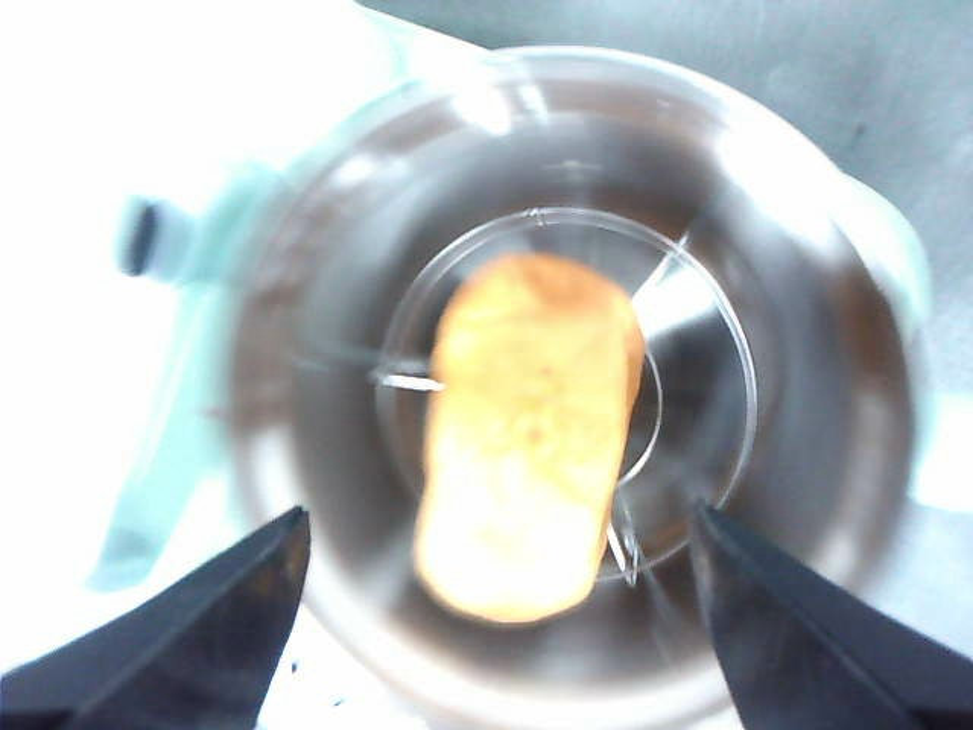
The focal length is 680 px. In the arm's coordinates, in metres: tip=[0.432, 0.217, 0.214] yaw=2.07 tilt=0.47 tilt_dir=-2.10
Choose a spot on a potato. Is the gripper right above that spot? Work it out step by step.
Potato: pixel (538, 349)
Spot straight below the gripper: (541, 495)
Gap right in the image ≈ -0.002 m
Gap up in the image ≈ 0.034 m
Image right, in the arm's axes = (cos(yaw), sin(yaw)) = (cos(2.07), sin(2.07)) = (-0.479, 0.878)
Image up, in the arm's axes = (-sin(yaw), cos(yaw)) = (-0.878, -0.479)
Move = gap right · image right + gap up · image up = -0.002 · (-0.479, 0.878) + 0.034 · (-0.878, -0.479) = (-0.029, -0.018) m
Goal = tip + move = (0.432, 0.217) + (-0.029, -0.018) = (0.403, 0.199) m
Length of the move = √((-0.029)² + (-0.018)²) = 0.034 m
Lined up (within 0.02 m)? 0.034 ≥ 0.02, so no
